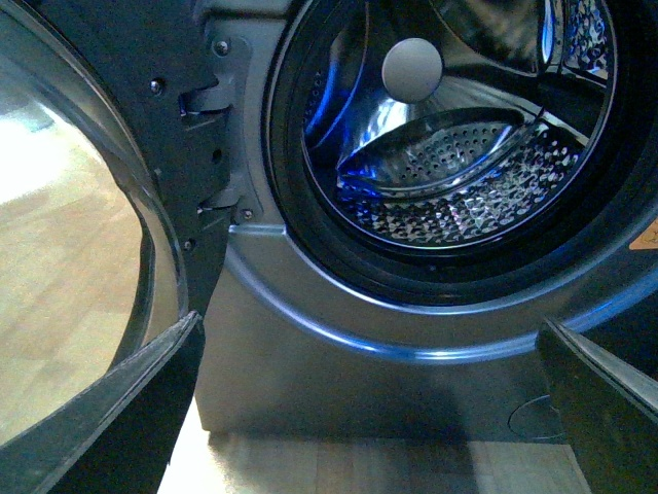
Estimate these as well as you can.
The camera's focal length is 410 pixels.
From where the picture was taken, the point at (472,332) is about 48.4 cm away.
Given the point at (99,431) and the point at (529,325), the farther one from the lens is the point at (529,325).
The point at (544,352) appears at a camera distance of 9.6 cm.
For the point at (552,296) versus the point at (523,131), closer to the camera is the point at (552,296).
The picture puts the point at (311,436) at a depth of 62.5 cm.
